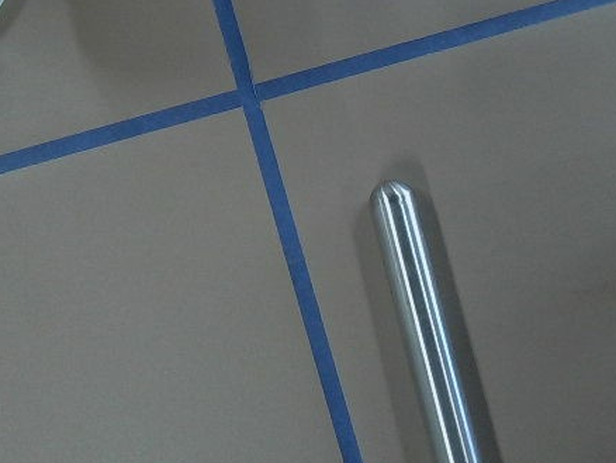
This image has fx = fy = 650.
- How far does point (492,187) lie from the point of view of this shot? Round it.
- Roughly 35 centimetres from the viewpoint.
- So is point (477,41) further from the camera than 20 centimetres, would you say?
- yes
- How far from the camera would you say point (353,448) is? Round it.
- About 36 centimetres from the camera.
- Need depth of point (570,93) from the camera. Round it.
- Approximately 35 centimetres.
- From the camera, how far is point (516,135)? Round it.
- Looks like 35 centimetres.
